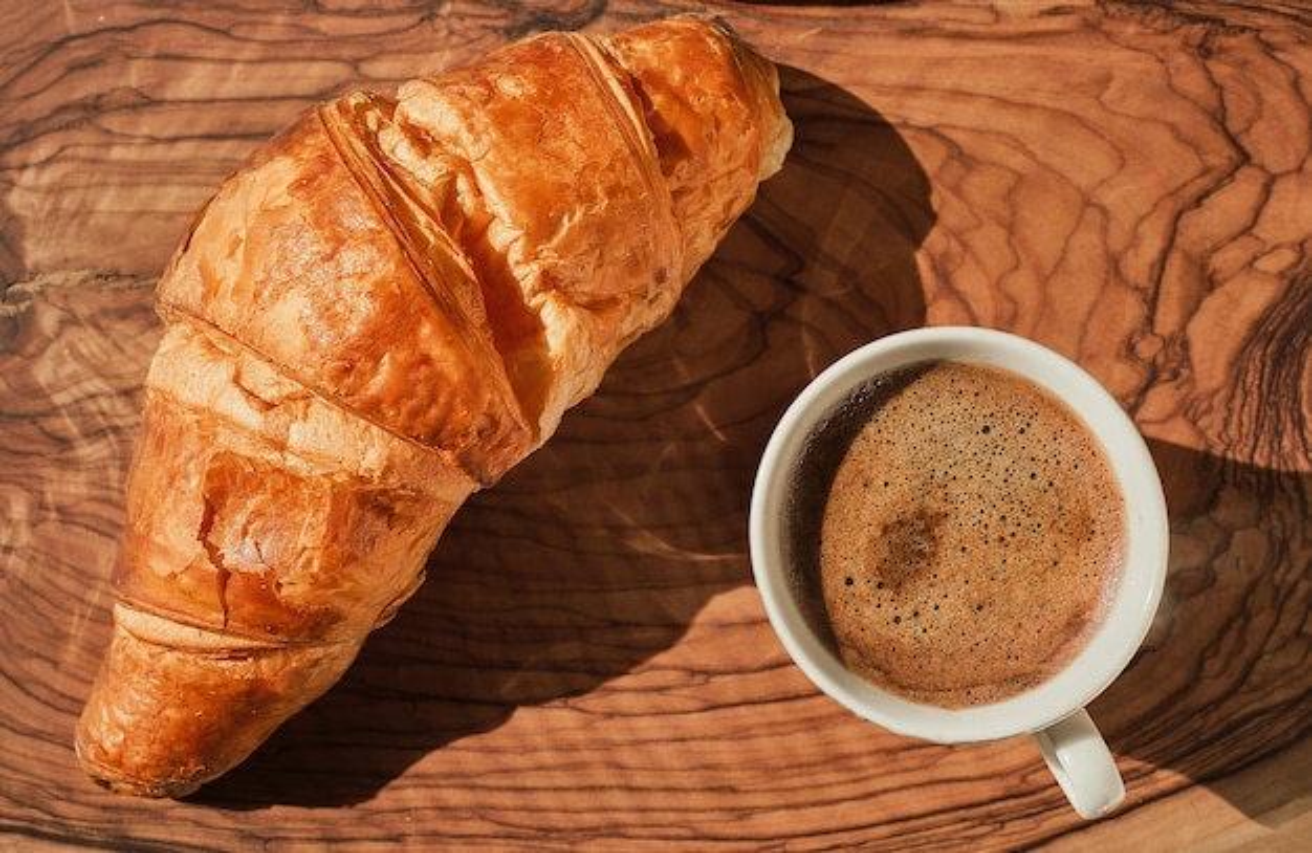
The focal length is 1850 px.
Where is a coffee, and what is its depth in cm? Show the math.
Location: (954, 533)
Opposite edges: (916, 365), (996, 701)
Span in the image = sqrt((996 - 916)^2 + (701 - 365)^2) = 345 px
Physical span ≈ 6.1 cm
Distance from the camera = focal length * physical span / span in the image = 1850 * 6.1 / 345 = 32.7 cm
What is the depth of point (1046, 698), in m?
0.322
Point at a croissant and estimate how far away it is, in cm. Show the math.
Location: (397, 357)
Opposite edges: (76, 747), (680, 17)
Span in the image = sqrt((680 - 76)^2 + (747 - 17)^2) = 947 px
Physical span ≈ 16.3 cm
Distance from the camera = focal length * physical span / span in the image = 1850 * 16.3 / 947 = 31.8 cm
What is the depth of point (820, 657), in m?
0.326
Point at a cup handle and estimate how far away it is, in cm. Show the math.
Location: (1082, 763)
Opposite edges: (1059, 722), (1107, 812)
Span in the image = sqrt((1107 - 1059)^2 + (812 - 722)^2) = 102 px
Physical span ≈ 1.8 cm
Distance from the camera = focal length * physical span / span in the image = 1850 * 1.8 / 102 = 32.6 cm
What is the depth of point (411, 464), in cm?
31.6
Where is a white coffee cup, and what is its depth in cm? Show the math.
Location: (1067, 684)
Opposite edges: (845, 357), (1122, 797)
Span in the image = sqrt((1122 - 845)^2 + (797 - 357)^2) = 520 px
Physical span ≈ 9.1 cm
Distance from the camera = focal length * physical span / span in the image = 1850 * 9.1 / 520 = 32.4 cm
